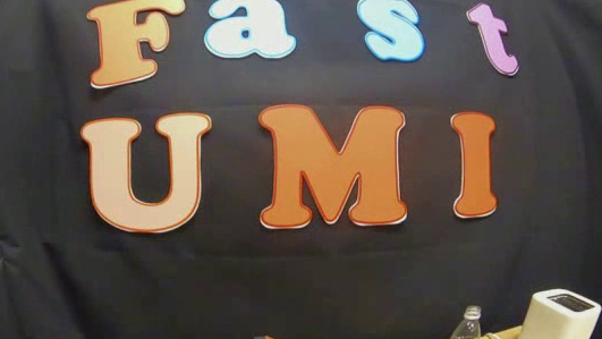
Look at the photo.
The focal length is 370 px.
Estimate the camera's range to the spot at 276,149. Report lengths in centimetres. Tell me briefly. The scene depth at the spot at 276,149 is 78.2 centimetres.
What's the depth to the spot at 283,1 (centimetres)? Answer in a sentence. The estimated depth of the spot at 283,1 from the camera is 82.5 centimetres.
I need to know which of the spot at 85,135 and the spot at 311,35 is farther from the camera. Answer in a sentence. Measured from the camera, the farther of the spot at 85,135 and the spot at 311,35 is the spot at 311,35.
